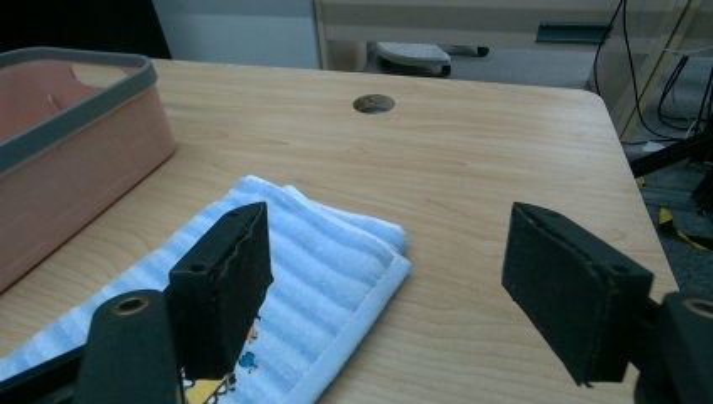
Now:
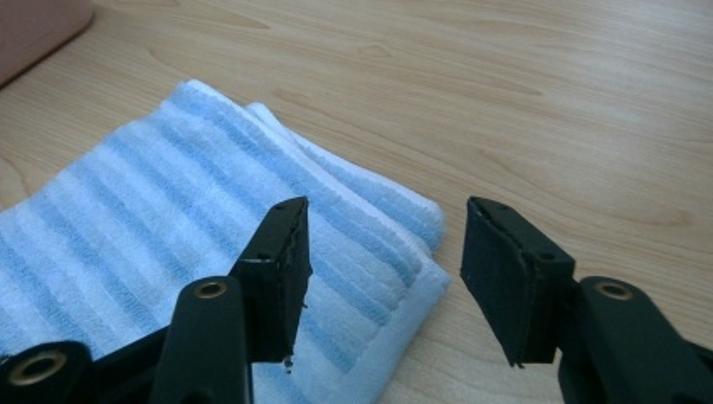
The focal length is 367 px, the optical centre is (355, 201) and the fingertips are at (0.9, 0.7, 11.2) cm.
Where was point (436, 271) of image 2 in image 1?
[402, 260]
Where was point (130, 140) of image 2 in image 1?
[215, 211]
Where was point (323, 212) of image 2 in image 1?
[334, 237]
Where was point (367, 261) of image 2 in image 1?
[360, 257]
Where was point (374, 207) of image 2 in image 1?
[363, 230]
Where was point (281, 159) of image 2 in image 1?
[306, 211]
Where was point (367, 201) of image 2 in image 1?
[359, 228]
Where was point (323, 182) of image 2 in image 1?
[332, 221]
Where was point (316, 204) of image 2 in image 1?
[329, 233]
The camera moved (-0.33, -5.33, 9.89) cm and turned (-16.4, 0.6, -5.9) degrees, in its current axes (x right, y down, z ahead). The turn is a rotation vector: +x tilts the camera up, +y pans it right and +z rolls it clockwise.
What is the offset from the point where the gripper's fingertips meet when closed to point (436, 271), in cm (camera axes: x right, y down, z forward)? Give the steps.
Same point in image 1: (402, 260)
Lens distortion: small
With the camera's turn undone = (402, 260) rotated by (16.4, -0.6, 5.9) degrees = (397, 159)
Shift in y = 159 - 271 = -112 px
Pixels from centre = 159 - 201 = -42 px
Depth = (focal length × move down - pixels from centre × move ahead) / shift = (367 × (-5.33) - (-42) × 9.89) / (-112) = (-1956.11 - (-415.38)) / (-112) = -1540.73 / (-112) = 13.8 cm
Right of the camera = (x - centre x) × depth / focal length = (436 - 355) × 13.8 / 367 = 3.0 cm
Down from the camera = (y - centre y) × depth / focal length = (271 - 201) × 13.8 / 367 = 2.6 cm
Offset = (right, down, depth) - fingertips = (3.0, 2.6, 13.8) - (0.9, 0.7, 11.2) = (2.1, 1.9, 2.6) cm
Would closing now pinch that exact spot? no
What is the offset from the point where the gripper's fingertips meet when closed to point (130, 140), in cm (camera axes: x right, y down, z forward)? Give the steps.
Same point in image 1: (215, 211)
Lens distortion: small
With the camera's turn undone = (215, 211) rotated by (16.4, -0.6, 5.9) degrees = (210, 88)
Shift in x = 210 - 130 = 80 px
Pixels from centre = 210 - 355 = -145 px
Depth = (focal length × move right - pixels from centre × move ahead) / shift = (367 × (-0.33) - (-145) × 9.89) / 80 = (-121.11 - (-1434.05)) / 80 = 1312.94 / 80 = 16.4 cm
Right of the camera = (x - centre x) × depth / focal length = (130 - 355) × 16.4 / 367 = -10.1 cm
Down from the camera = (y - centre y) × depth / focal length = (140 - 201) × 16.4 / 367 = -2.7 cm
Offset = (right, down, depth) - fingertips = (-10.1, -2.7, 16.4) - (0.9, 0.7, 11.2) = (-11.0, -3.4, 5.2) cm
Would closing now pinch that exact spot? no
